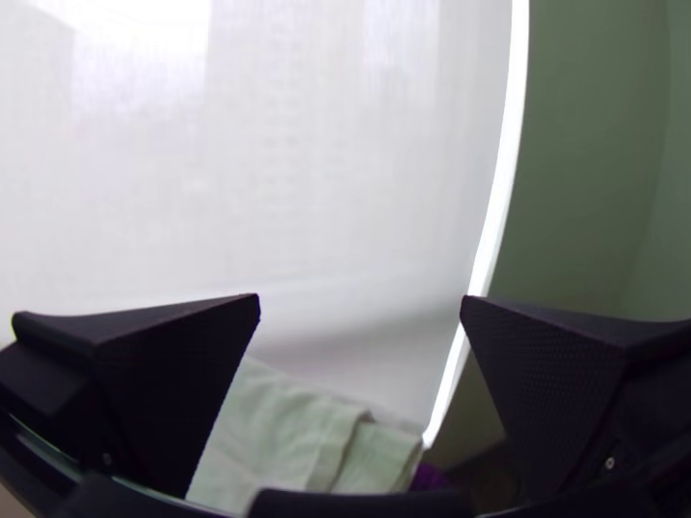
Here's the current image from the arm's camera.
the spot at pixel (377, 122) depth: 15.7 inches
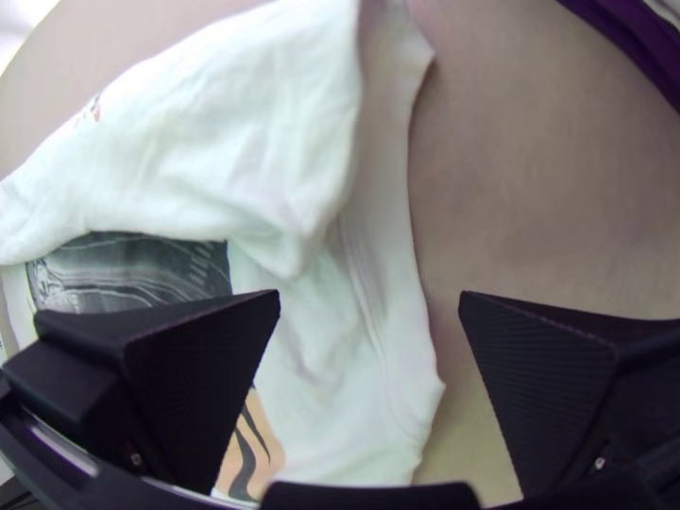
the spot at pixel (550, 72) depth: 4.3 inches
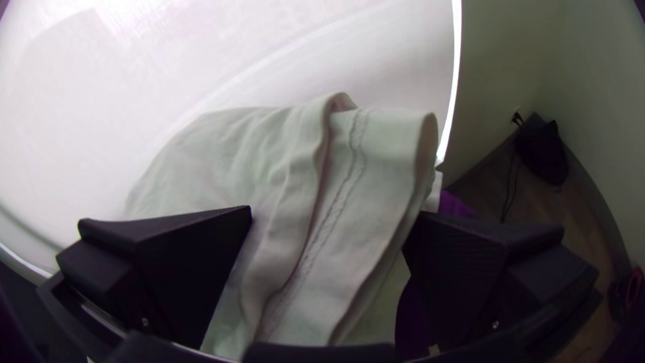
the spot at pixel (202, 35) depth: 10.0 inches
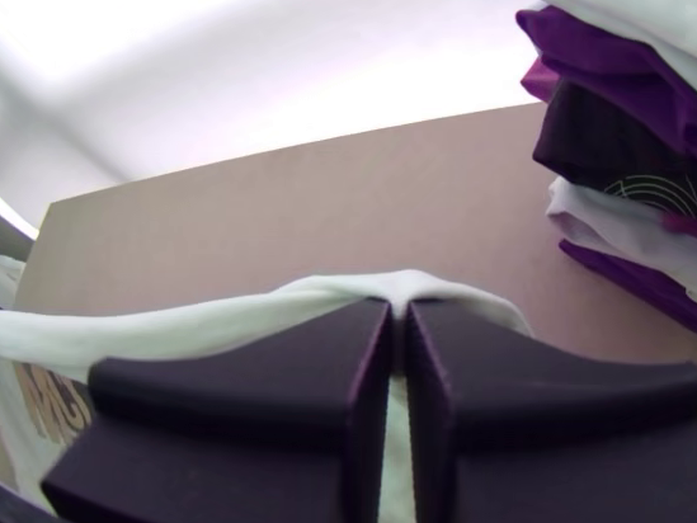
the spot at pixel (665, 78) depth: 4.4 inches
